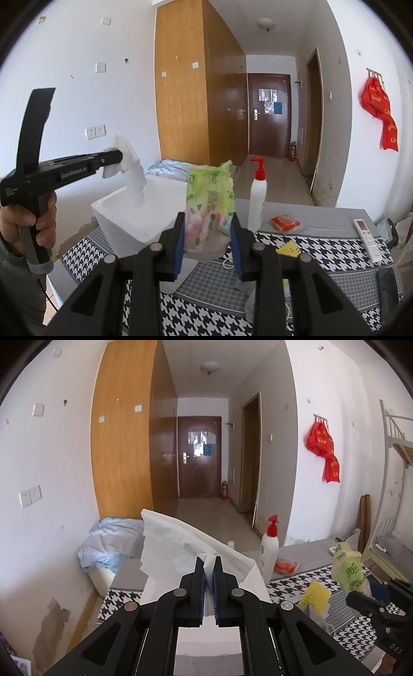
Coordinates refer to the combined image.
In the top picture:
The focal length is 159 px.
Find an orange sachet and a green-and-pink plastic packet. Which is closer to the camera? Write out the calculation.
Orange sachet: pixel (285, 222), depth: about 38.6 cm
Green-and-pink plastic packet: pixel (210, 204), depth: about 11.2 cm
Depths: 11.2 < 38.6
Answer: green-and-pink plastic packet
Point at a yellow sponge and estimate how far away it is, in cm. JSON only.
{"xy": [288, 248], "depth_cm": 25.5}
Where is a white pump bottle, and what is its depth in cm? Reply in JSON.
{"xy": [257, 196], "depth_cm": 35.9}
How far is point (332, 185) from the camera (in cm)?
118.0
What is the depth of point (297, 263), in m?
0.062
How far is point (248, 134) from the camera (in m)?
3.693
